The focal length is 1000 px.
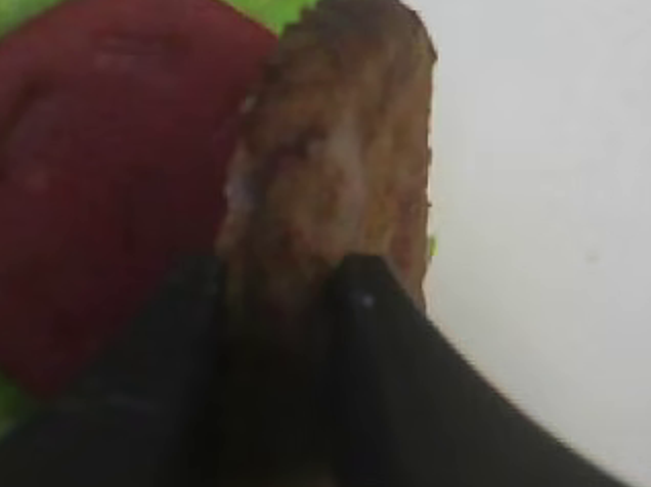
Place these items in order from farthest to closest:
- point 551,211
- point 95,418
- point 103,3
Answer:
point 551,211 → point 103,3 → point 95,418

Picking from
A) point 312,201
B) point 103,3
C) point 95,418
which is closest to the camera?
point 95,418

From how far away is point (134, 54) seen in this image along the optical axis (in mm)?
185

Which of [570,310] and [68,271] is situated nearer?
[68,271]

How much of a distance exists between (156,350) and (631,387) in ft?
0.611

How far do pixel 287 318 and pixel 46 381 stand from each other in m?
0.091

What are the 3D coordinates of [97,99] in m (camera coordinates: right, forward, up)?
(-0.043, 0.185, 0.027)

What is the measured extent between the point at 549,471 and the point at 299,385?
4.5cm

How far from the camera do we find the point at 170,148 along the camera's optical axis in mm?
189

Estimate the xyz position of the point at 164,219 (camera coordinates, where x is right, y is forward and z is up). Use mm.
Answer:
(-31, 190, 4)

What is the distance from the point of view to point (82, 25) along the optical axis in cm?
18.3

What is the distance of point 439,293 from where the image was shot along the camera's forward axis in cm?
23.8

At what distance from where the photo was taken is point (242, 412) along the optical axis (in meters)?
0.116

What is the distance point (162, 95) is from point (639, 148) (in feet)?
0.409

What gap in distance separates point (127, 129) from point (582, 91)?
116mm

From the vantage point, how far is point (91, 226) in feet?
0.614

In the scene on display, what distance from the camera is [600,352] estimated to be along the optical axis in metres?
0.251

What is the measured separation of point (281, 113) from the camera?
0.387 ft

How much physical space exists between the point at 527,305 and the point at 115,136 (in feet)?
0.363

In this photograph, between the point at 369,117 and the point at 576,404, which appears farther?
the point at 576,404

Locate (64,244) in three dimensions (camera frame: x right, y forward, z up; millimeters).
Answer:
(-49, 186, 0)

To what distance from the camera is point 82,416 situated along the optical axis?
0.267 ft

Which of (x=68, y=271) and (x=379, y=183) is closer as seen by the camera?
(x=379, y=183)
